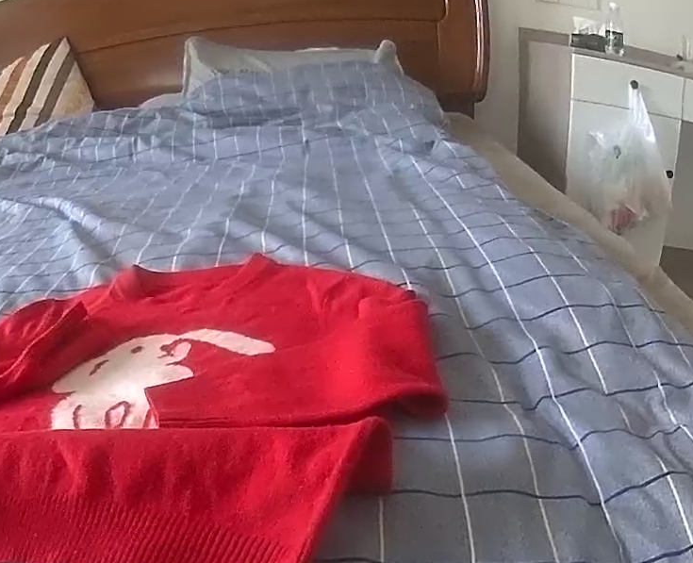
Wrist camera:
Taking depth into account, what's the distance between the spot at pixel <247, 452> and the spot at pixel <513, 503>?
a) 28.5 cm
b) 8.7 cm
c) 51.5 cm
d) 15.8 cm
d) 15.8 cm
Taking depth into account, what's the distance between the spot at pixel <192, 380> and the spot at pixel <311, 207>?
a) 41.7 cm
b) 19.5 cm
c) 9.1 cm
a) 41.7 cm
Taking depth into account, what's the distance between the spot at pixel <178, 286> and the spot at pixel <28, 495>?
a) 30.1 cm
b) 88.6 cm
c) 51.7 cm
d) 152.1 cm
a) 30.1 cm
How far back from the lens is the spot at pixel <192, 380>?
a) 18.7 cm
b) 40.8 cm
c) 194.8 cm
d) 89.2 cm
b) 40.8 cm
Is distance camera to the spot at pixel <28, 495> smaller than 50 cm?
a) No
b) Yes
b) Yes
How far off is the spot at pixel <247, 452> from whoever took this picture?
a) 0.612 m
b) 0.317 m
b) 0.317 m
